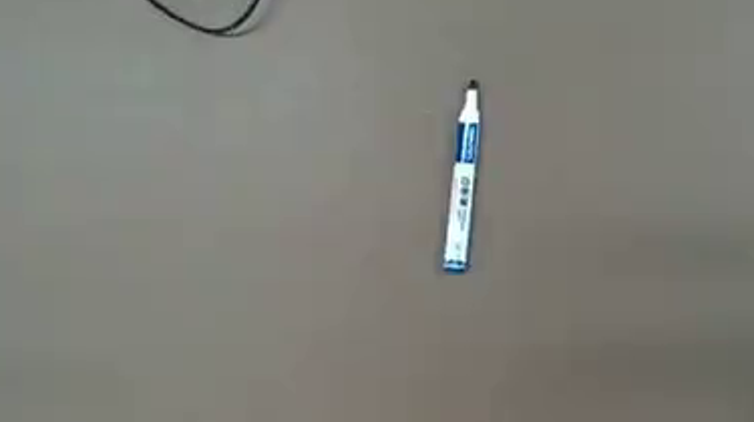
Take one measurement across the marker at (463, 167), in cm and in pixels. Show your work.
Actual size ≈ 13.7 cm
Edges: (454, 272), (472, 80)
Size in the image = √((472 - 454)² + (272 - 80)²) = 193 px
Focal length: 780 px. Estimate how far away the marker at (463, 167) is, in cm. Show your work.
Depth = focal length · actual size / size in the image = 780 · 13.7 / 193 = 55.4 cm
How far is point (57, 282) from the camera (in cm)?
58.5
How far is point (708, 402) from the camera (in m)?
0.585
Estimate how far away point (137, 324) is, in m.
0.588
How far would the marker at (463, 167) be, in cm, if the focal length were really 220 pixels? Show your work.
Depth = focal length · actual size / size in the image = 220 · 13.7 / 193 = 15.6 cm
